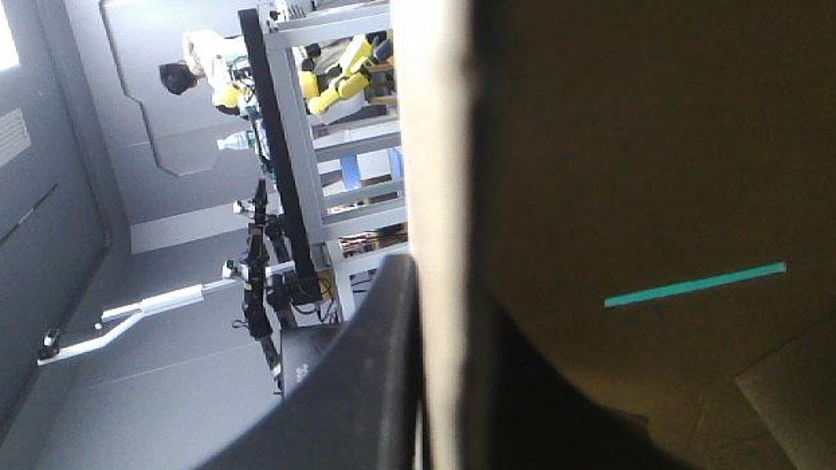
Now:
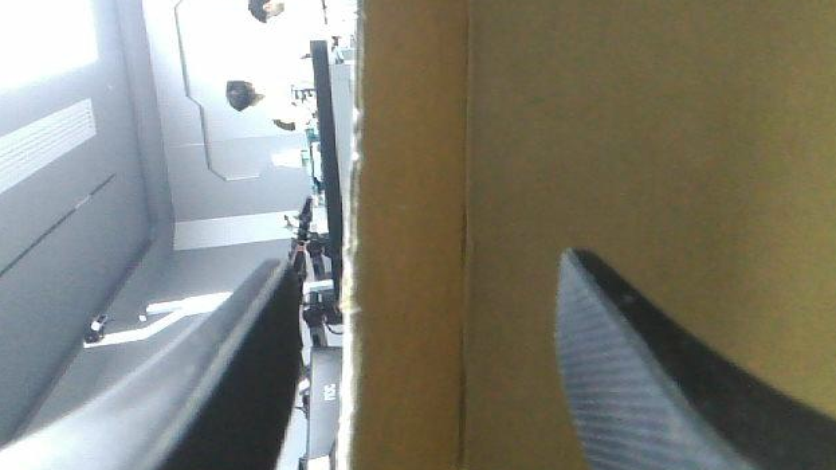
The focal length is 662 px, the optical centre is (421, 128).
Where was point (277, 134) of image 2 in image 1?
[222, 123]
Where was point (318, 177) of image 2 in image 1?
[266, 156]
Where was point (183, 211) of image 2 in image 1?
[136, 213]
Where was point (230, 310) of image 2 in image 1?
on the gripper
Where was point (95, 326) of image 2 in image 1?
[48, 342]
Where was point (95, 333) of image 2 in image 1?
[49, 349]
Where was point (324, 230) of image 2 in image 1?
[279, 211]
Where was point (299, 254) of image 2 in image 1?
[256, 238]
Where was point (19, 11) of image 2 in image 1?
out of view
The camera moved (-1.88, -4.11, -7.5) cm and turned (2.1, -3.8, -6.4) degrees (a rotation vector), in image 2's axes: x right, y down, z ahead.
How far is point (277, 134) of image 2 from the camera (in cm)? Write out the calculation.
Match in image 1: (222, 123)
Lens distortion: small
Corrected for the turn = (222, 123) rotated by (-2.1, 3.8, 6.4) degrees = (269, 128)
Parallax in x = 269 - 277 = -8 px, too small to triangulate
Estimated depth ≈ 528.1 cm
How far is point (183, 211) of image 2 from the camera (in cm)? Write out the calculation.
Match in image 1: (136, 213)
Lens distortion: small
Corrected for the turn = (136, 213) rotated by (-2.1, 3.8, 6.4) degrees = (177, 206)
Parallax in x = 177 - 183 = -6 px, too small to triangulate
Estimated depth ≈ 528.5 cm
